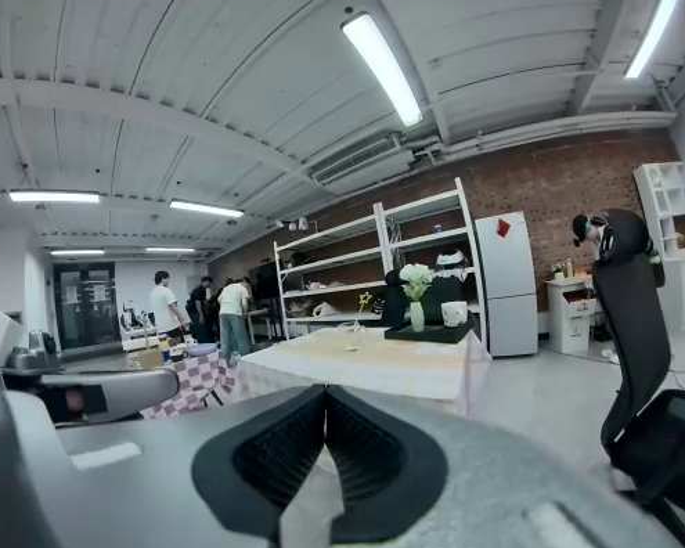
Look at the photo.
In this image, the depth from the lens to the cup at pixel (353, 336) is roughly 0.73 meters.
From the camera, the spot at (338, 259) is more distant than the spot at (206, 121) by 1.32 meters.
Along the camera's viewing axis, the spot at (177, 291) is 4.97 meters out.
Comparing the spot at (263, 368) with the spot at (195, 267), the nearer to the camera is the spot at (263, 368).
